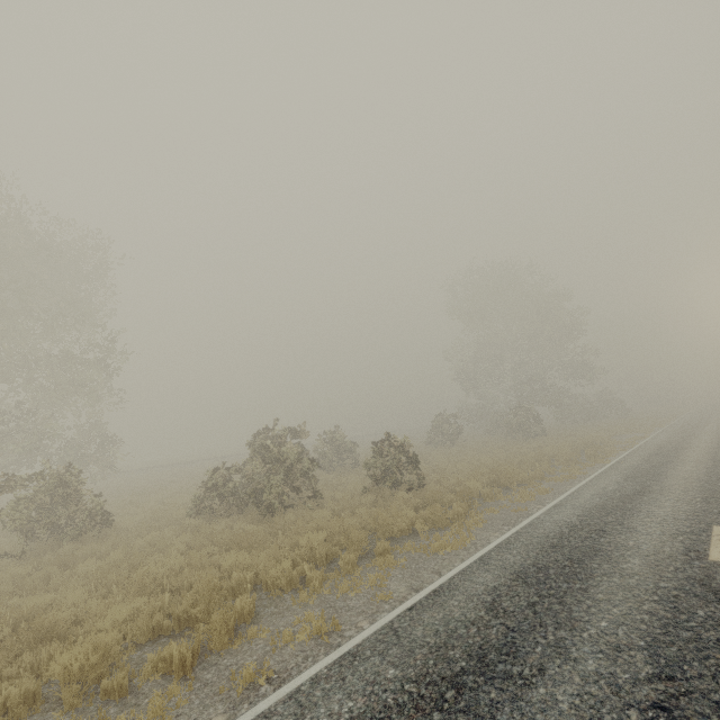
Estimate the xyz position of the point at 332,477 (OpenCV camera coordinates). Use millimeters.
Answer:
(-1513, 6455, 19766)

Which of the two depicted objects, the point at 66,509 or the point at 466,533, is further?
the point at 66,509

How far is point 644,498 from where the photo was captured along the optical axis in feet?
32.1

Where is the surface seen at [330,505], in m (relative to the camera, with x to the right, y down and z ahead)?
(-1.08, 5.30, 13.09)

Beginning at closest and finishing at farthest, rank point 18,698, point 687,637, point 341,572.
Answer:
point 687,637
point 18,698
point 341,572

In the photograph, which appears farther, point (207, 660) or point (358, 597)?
point (358, 597)

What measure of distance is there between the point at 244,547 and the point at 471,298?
33.7m

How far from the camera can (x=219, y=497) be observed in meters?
13.9

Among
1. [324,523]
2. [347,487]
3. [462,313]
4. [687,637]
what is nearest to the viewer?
[687,637]

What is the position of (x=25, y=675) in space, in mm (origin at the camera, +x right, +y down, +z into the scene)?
(-4801, 4527, 5164)

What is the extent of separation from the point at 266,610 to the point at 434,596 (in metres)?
3.09

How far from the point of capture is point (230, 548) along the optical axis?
10.3 meters

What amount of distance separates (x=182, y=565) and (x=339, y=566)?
12.7 ft

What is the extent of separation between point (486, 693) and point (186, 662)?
13.2ft

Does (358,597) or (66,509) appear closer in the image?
(358,597)

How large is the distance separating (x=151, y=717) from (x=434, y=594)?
165 inches

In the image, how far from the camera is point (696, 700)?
3383 mm

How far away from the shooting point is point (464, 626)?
5.05 meters

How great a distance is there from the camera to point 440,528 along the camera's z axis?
33.1 feet

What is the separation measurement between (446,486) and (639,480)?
6396 millimetres

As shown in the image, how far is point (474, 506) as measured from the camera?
11375 millimetres

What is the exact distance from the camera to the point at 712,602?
15.9 feet
